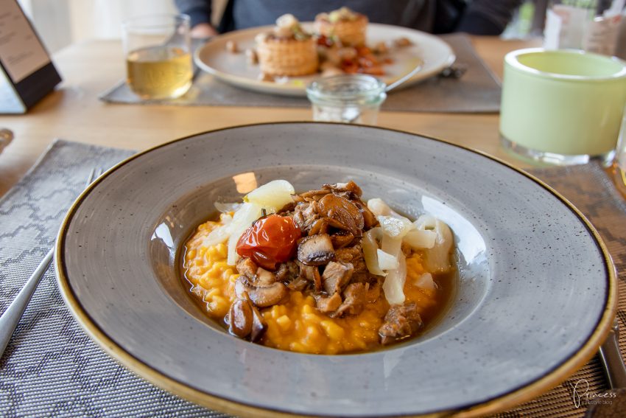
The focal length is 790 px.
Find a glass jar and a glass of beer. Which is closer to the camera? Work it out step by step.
Glass jar: pixel (347, 99), depth ≈ 62.2 cm
Glass of beer: pixel (157, 55), depth ≈ 72.9 cm
Depths: 62.2 < 72.9
Answer: glass jar
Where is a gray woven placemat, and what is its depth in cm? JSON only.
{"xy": [406, 99], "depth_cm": 72.9}
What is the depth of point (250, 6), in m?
1.038
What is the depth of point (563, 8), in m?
0.762
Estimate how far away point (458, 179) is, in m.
0.531
